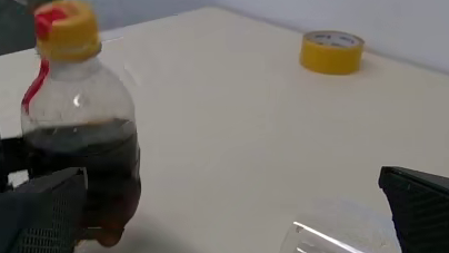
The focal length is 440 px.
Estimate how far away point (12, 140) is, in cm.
24.1
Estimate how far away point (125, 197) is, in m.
0.26
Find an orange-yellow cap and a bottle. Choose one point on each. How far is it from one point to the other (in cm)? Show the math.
Orange-yellow cap: at (65, 22), depth ≈ 20.5 cm
Bottle: at (77, 106), depth ≈ 22.5 cm
Offset across the image ≈ 3.8 cm
Depth offset = 22.5 - 20.5 = 2.0 cm
Straight-line distance = sqrt(offset across the image^2 + depth offset^2) = sqrt(3.8^2 + 2.0^2) = 4.3 cm
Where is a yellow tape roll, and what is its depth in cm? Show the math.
Location: (329, 52)
Opposite edges: (302, 46), (360, 58)
Size in pixels = sqrt((360 - 302)^2 + (58 - 46)^2) = 59 px
True size ≈ 8.0 cm
Depth = focal length * true size / size in pixels = 440 * 8.0 / 59 = 59.7 cm
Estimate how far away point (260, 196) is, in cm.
37.5
